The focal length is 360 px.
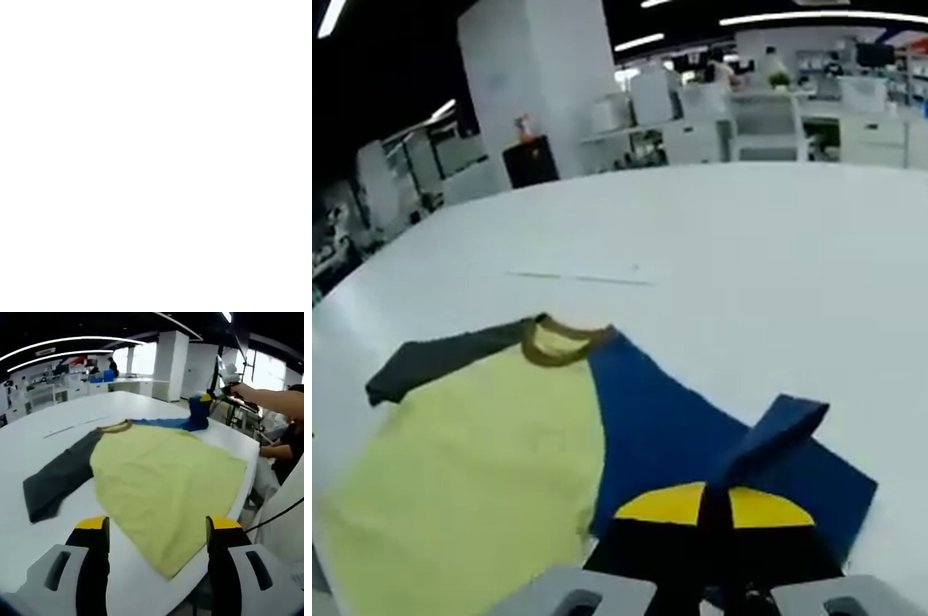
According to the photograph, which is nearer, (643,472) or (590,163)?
(643,472)

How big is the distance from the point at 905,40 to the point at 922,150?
428.5 cm

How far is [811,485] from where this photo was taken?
0.183 metres

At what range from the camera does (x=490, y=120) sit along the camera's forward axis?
10.039 feet

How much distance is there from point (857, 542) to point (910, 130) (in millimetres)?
2149

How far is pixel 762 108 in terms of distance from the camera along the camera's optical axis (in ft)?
5.895

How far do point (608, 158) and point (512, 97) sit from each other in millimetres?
1120

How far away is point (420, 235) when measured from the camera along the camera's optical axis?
1.324 meters

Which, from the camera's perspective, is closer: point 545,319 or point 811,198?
point 545,319

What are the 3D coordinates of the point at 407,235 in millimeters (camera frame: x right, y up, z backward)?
(-1016, 330, -1470)

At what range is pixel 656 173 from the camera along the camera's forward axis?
894 millimetres

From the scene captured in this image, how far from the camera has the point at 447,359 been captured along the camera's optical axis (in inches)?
17.82

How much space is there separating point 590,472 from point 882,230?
463 millimetres

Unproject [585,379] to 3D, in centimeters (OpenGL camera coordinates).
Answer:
(-3.4, -6.6, -34.0)

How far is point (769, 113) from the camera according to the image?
5.861 ft

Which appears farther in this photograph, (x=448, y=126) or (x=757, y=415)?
(x=448, y=126)

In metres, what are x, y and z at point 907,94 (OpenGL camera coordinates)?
(3.938, 3.262, -3.334)

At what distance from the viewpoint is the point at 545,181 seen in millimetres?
2778

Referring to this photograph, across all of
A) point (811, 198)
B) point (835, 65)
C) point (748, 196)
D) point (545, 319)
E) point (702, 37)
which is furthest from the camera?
point (702, 37)

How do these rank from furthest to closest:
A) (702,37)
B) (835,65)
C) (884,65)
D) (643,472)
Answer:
1. (702,37)
2. (835,65)
3. (884,65)
4. (643,472)

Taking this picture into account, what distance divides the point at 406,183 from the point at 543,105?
3042 millimetres

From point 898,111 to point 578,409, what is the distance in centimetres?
238.2

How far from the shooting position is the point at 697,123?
2.064 m
